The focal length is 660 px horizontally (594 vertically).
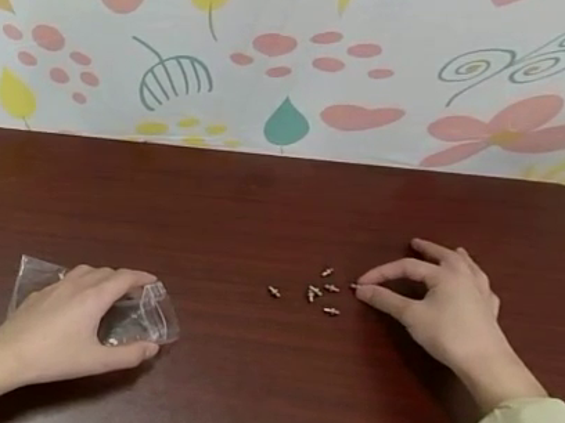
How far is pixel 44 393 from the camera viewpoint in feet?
1.645

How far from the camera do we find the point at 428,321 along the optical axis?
59.7cm

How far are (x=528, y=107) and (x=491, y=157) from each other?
95 mm

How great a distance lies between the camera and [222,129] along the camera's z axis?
0.690 meters

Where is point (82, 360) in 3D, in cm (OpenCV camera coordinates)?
(-13.8, 12.2, 46.7)

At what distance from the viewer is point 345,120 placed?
675mm

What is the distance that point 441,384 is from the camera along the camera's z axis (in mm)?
641

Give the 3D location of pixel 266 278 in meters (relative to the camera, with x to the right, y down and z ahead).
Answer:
(-0.016, 0.068, 0.641)

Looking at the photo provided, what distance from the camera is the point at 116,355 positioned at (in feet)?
1.616

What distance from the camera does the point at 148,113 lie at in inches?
25.83

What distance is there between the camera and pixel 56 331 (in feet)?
1.531

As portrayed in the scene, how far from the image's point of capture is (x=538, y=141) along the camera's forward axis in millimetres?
748

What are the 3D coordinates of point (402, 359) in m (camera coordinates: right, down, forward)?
(0.092, 0.139, 0.643)

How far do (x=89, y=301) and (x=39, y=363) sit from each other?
2.65 inches
